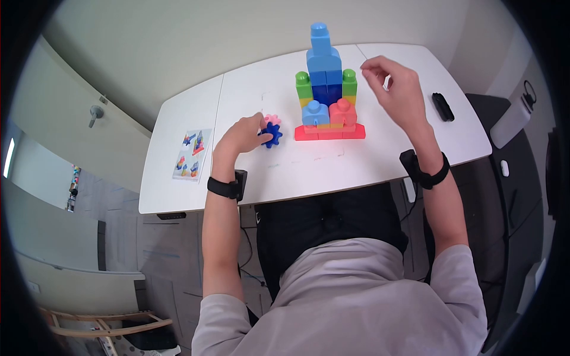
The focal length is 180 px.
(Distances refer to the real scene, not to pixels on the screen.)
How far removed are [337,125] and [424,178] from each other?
24.1 cm

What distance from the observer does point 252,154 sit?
521 millimetres

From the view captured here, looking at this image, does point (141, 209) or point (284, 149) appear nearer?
point (284, 149)

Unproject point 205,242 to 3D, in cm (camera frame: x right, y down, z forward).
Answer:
(-16.3, 14.7, 34.4)

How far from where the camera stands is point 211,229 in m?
0.340

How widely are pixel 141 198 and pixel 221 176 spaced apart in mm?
548

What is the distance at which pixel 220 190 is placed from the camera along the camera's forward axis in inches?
13.71

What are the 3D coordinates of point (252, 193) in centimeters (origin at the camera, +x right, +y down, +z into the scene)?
(-7.9, 5.2, 48.7)

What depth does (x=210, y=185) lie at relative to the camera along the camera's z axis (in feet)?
1.168

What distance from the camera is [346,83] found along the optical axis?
324mm

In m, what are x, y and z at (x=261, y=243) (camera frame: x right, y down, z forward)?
(-0.069, 0.231, 0.570)

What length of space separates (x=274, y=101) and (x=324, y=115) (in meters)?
0.246

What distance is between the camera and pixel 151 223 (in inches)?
56.73

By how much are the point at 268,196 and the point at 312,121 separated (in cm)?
22.2

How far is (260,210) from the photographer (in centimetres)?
56.4

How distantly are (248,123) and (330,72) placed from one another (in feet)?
0.672

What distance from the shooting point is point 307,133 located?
0.458 m

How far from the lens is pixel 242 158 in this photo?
0.525 m

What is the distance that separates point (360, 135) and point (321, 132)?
0.360 feet
